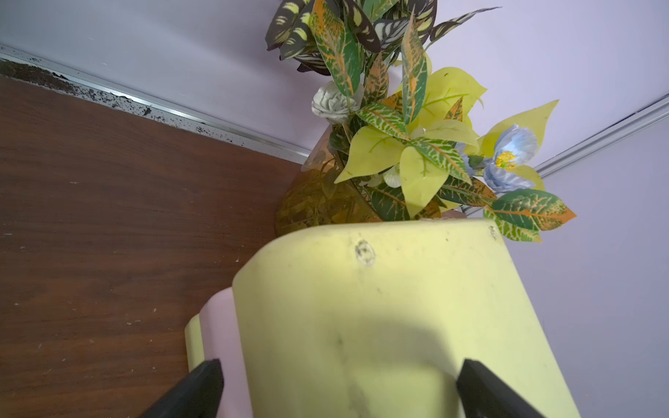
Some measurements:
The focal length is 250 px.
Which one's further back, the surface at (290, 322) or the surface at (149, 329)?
the surface at (149, 329)
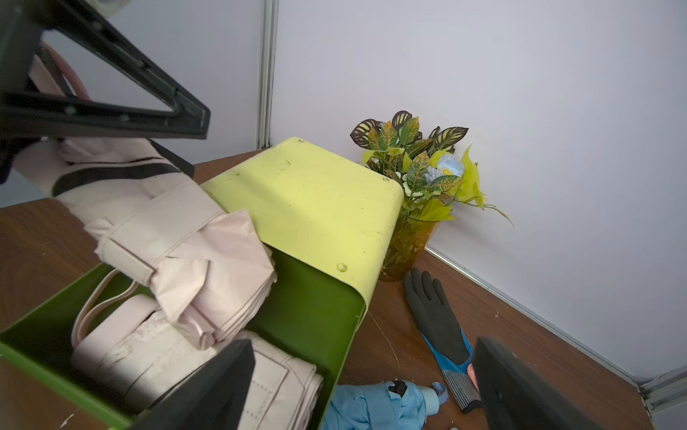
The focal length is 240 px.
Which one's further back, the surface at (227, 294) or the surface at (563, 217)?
the surface at (563, 217)
